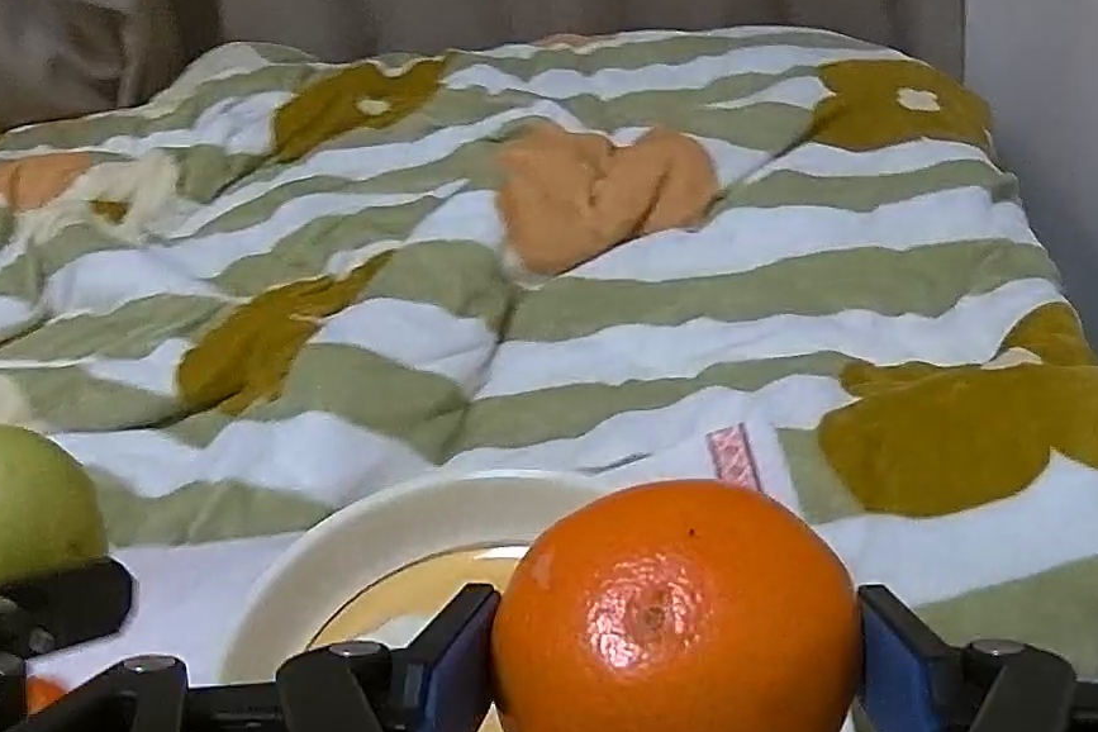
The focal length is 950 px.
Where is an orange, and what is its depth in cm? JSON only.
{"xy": [680, 631], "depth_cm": 11.0}
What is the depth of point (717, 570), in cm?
11.5
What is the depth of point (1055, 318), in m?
0.67
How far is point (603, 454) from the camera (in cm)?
63.3
